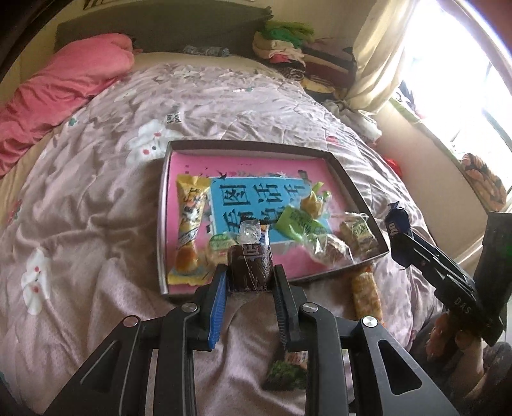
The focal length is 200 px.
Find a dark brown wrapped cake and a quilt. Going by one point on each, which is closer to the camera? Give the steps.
Dark brown wrapped cake: at (250, 265), depth ≈ 11.3 cm
Quilt: at (95, 224), depth ≈ 18.7 cm
Compare the depths: 11.3 < 18.7
Closer to the camera: dark brown wrapped cake
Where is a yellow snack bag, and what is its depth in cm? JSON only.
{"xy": [189, 224], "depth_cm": 18.7}
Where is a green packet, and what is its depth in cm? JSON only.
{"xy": [297, 224], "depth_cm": 25.8}
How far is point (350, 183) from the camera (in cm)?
32.1
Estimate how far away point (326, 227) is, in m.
0.28
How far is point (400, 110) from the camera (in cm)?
117.7
